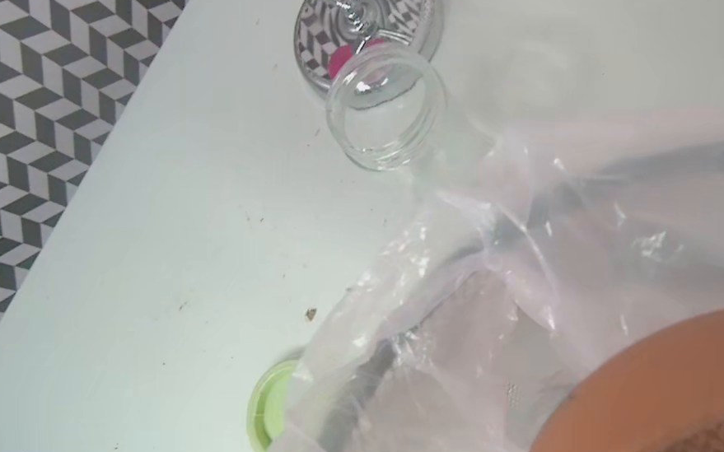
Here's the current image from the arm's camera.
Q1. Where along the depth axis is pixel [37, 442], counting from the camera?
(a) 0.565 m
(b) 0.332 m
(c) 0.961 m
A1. a

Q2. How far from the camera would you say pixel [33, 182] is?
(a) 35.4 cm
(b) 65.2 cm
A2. b

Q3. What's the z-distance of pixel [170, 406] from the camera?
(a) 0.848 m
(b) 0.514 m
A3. b

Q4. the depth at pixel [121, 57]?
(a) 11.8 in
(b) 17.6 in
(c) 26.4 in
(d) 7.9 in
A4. c

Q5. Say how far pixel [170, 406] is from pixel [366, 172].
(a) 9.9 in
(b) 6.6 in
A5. a

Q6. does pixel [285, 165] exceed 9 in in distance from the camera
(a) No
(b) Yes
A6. b

